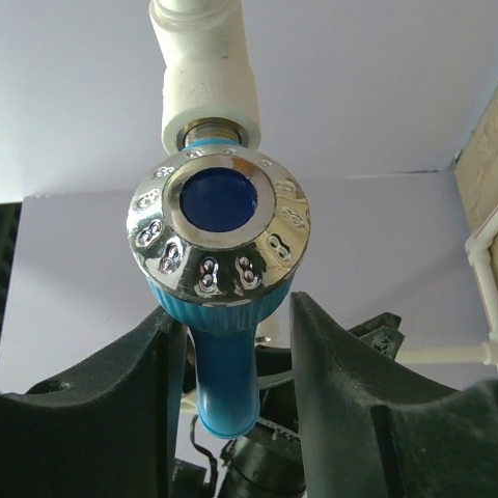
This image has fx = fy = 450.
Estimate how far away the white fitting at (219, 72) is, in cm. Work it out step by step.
Real size ≈ 3.3 cm
Opposite edges: (164, 78), (251, 69)
Size in pixels = √((251 − 164)² + (78 − 69)²) = 87 px
Depth = focal length × real size ÷ size in pixels = 450 × 3.3 ÷ 87 = 17.1 cm
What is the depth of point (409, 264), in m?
0.848
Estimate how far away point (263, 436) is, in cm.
27.5
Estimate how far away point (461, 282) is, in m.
0.821
